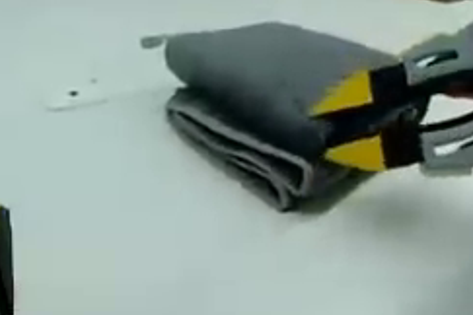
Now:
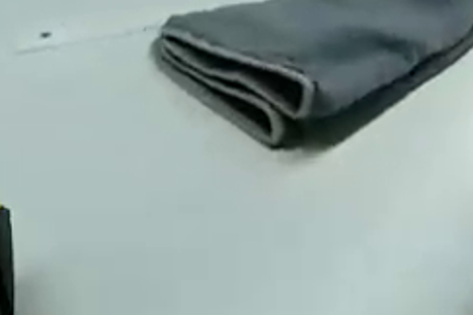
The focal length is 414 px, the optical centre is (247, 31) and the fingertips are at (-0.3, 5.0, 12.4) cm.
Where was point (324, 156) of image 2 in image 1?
[327, 213]
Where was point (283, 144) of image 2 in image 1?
[290, 208]
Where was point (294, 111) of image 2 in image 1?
[299, 177]
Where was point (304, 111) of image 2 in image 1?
[310, 178]
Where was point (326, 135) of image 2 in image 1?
[329, 195]
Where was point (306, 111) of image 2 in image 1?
[311, 178]
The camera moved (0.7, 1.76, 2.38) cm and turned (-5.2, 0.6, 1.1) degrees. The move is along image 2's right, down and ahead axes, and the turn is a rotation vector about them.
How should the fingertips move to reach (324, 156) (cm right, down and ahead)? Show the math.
Match in image 1: (327, 213)
Lens distortion: too large to triangulate
Depth by eye ≈ 19.7 cm
Right of the camera ≈ 3.8 cm
Down from the camera ≈ 6.2 cm
Offset = (right, down, depth) - fingertips = (3.8, 6.2, 19.7) - (-0.3, 5.0, 12.4) = (4.1, 1.2, 7.3) cm
Is that point where the fingertips would close? no
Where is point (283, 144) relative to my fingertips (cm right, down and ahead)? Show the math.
Match in image 1: (290, 208)
Lens distortion: too large to triangulate
Depth by eye ≈ 20.4 cm
Right of the camera ≈ 1.8 cm
Down from the camera ≈ 5.8 cm
Offset = (right, down, depth) - fingertips = (1.8, 5.8, 20.4) - (-0.3, 5.0, 12.4) = (2.1, 0.8, 8.0) cm
Is that point where the fingertips would close? no
